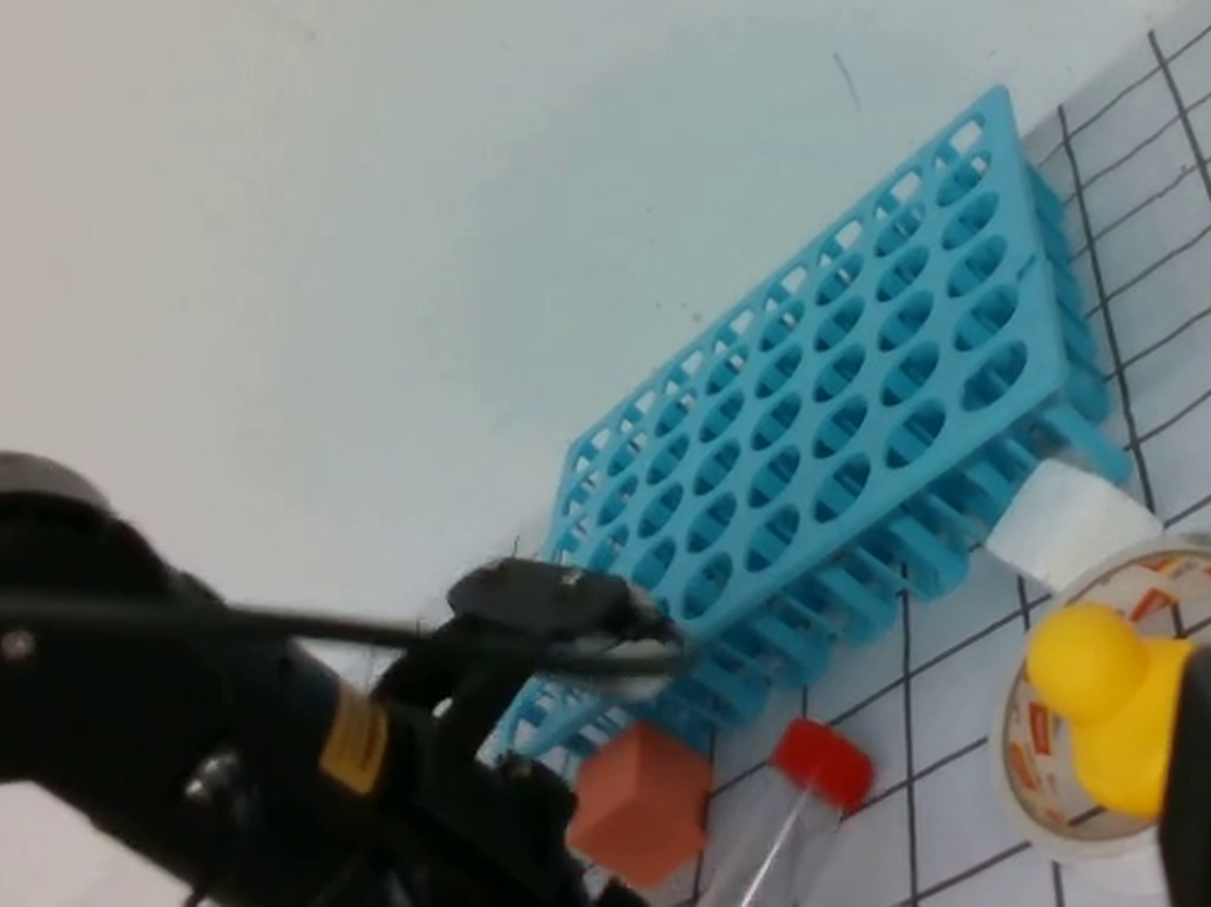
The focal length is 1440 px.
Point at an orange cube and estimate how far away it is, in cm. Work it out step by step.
Pixel: (642, 788)
Endpoints: (583, 768), (705, 843)
Span in the image = √((705 − 583)² + (843 − 768)²) = 143 px
Actual span ≈ 4.8 cm
Depth = focal length × actual span ÷ span in the image = 1440 × 4.8 ÷ 143 = 48.3 cm
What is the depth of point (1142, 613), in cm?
38.5
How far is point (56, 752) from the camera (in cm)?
30.7
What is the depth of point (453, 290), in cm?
69.2
